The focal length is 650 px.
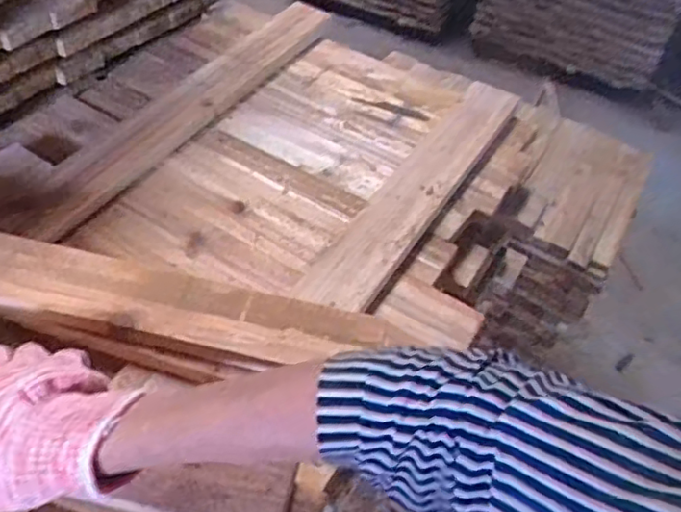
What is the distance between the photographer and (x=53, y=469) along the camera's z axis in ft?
1.188

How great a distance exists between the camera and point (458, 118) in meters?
0.801

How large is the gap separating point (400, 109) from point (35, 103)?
0.443m

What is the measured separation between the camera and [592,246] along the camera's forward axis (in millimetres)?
1669

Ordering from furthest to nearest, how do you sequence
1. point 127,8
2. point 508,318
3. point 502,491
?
point 508,318 > point 127,8 > point 502,491

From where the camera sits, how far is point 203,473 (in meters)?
0.419

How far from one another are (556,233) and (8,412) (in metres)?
1.634

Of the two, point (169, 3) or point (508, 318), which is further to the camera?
point (508, 318)

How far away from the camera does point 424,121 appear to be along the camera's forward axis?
2.676 ft

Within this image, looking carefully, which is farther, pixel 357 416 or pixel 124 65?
pixel 124 65

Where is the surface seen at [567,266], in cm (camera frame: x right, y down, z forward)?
(50.7, 2.3, 145.1)

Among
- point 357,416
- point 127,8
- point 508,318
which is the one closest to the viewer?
point 357,416

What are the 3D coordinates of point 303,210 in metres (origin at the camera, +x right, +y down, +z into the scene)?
(-0.039, -0.048, 0.682)

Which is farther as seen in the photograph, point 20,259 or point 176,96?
point 176,96

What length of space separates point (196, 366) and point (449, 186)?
13.69 inches

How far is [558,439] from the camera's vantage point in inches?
11.49

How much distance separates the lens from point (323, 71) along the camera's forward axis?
878 millimetres

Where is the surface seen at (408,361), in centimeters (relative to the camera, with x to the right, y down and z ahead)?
(3.8, 6.0, 36.8)

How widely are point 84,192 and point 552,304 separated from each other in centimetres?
120.6

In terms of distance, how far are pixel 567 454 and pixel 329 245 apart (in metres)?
0.384

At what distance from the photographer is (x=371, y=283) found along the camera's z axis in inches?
23.34

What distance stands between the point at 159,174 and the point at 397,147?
0.913ft

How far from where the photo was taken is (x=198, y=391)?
0.374 metres
